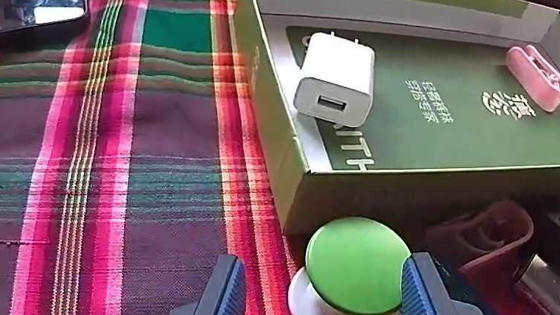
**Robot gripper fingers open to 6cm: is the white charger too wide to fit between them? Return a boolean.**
false

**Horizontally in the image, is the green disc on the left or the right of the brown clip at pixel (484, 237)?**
left

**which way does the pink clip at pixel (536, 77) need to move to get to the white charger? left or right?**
left

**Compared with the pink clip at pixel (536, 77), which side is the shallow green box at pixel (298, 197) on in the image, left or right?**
left

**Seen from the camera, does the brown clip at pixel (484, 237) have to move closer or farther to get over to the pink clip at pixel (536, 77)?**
farther

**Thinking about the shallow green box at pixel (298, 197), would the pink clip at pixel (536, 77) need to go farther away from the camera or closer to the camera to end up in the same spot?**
closer

